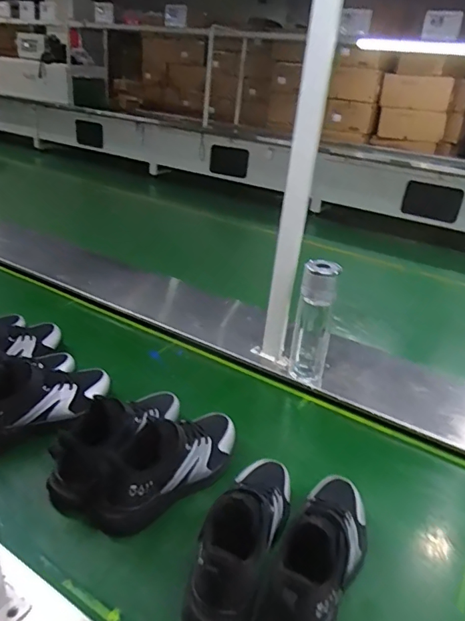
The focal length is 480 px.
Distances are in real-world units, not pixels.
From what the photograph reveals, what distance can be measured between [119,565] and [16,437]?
0.902 ft

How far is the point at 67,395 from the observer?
2.677 feet

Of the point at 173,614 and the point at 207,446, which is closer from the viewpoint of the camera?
the point at 173,614

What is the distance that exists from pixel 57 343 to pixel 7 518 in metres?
0.453

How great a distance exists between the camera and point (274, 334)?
103.9 cm

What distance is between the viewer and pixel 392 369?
1.105 m

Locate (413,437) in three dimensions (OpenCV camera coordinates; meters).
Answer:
(0.340, 0.239, 0.894)

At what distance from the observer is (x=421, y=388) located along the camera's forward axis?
1110 mm

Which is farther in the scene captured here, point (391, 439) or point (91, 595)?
point (391, 439)

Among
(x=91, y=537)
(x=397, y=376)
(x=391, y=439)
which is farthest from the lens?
(x=397, y=376)

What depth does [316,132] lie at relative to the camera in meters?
0.853

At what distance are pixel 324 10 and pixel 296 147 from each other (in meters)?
0.215

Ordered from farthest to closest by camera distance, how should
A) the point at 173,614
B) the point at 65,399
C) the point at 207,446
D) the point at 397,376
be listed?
the point at 397,376 → the point at 65,399 → the point at 207,446 → the point at 173,614

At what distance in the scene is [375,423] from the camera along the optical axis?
92.5 centimetres

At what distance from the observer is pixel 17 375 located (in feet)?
2.521

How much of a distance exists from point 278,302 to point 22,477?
0.572 m

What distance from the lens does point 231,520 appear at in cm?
53.3

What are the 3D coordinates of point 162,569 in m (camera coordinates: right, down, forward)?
(-0.092, 0.339, 0.626)

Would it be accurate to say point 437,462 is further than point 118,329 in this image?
No

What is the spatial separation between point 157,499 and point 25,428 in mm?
263

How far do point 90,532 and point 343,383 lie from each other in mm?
641

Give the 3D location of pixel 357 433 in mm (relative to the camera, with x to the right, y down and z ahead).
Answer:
(241, 237, 921)

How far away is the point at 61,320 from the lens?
113.6 cm
